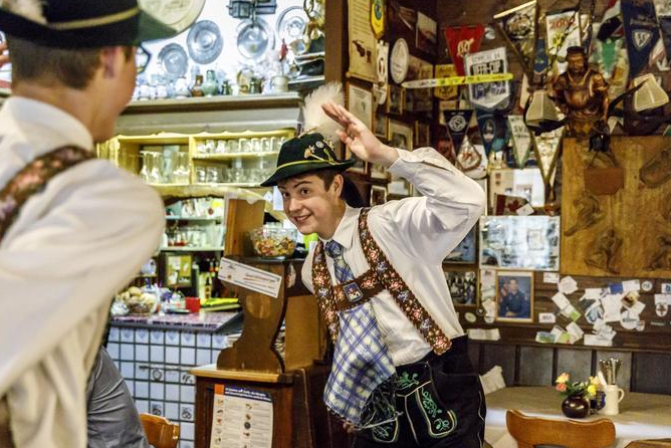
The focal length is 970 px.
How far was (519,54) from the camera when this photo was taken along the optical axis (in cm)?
607

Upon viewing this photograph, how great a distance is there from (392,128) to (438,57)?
0.81 m

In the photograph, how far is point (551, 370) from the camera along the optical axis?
5.90 meters

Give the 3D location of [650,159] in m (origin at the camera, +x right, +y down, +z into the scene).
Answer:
(1.83, -0.37, 5.73)

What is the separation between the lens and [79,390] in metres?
1.39

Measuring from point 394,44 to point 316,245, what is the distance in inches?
95.2

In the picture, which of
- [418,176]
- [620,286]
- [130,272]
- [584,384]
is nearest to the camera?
[130,272]

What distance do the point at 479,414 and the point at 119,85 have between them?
7.57ft

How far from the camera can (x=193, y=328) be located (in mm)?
6879

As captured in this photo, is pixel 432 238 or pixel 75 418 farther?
pixel 432 238

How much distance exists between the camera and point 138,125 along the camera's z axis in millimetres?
9729

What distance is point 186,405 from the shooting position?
22.6 feet

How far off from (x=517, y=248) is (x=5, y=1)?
491cm

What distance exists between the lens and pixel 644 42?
5.79 metres

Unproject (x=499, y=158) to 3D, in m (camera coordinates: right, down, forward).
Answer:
(1.03, -0.41, 6.14)

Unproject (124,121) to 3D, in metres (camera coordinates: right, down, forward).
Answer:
(-2.14, -1.04, 9.80)

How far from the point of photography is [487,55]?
243 inches

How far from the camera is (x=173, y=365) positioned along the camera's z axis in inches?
275

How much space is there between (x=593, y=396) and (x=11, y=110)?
3.80 metres

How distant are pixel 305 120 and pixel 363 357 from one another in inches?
43.4

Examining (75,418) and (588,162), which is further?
(588,162)

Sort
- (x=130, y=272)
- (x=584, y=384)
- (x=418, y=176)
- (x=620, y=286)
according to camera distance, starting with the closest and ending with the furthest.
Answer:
(x=130, y=272), (x=418, y=176), (x=584, y=384), (x=620, y=286)

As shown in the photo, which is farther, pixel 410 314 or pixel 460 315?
pixel 460 315
